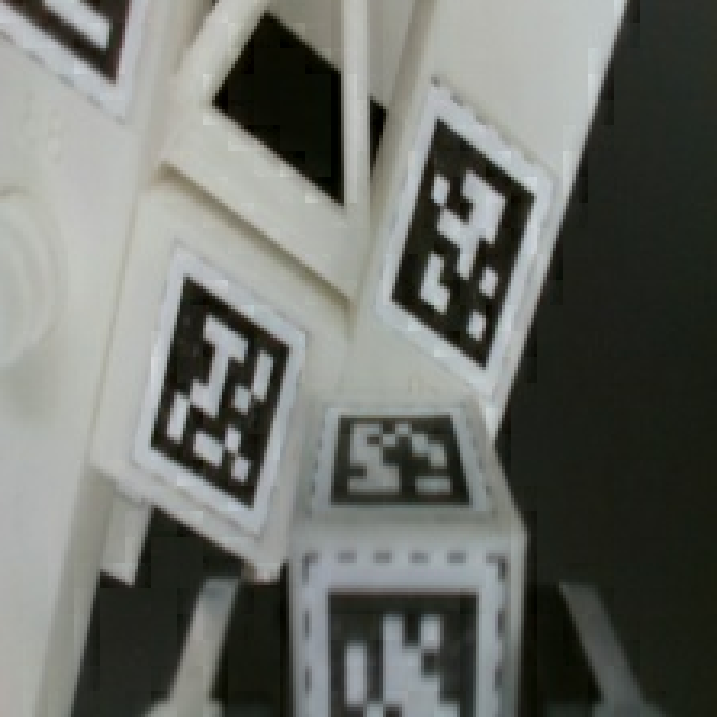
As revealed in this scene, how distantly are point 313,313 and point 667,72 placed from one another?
153 mm

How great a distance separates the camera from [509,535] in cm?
6.4

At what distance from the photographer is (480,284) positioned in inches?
3.97

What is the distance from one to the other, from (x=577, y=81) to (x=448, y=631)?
0.218 feet

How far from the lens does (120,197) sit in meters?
0.093

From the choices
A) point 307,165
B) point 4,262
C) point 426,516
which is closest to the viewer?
point 426,516

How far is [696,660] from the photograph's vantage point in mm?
221

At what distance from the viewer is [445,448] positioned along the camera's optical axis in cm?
7.8

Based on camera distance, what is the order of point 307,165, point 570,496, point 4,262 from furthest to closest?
point 570,496
point 307,165
point 4,262

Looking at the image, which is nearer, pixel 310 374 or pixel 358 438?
pixel 358 438

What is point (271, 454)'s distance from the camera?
0.103 metres

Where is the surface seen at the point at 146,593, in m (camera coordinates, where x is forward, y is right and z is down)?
(0.207, -0.086, 0.053)

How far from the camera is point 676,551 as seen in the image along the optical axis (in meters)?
0.212

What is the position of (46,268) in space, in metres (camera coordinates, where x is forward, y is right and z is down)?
(0.090, -0.055, -0.009)

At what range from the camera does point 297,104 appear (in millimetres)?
174

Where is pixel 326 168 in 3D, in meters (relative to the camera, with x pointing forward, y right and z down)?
(0.177, -0.011, -0.037)

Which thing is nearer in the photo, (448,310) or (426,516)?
(426,516)

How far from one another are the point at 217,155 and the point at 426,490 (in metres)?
0.059

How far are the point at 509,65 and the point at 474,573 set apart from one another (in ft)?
0.190

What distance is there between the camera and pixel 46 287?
9.0 centimetres

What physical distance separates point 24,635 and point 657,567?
222 mm
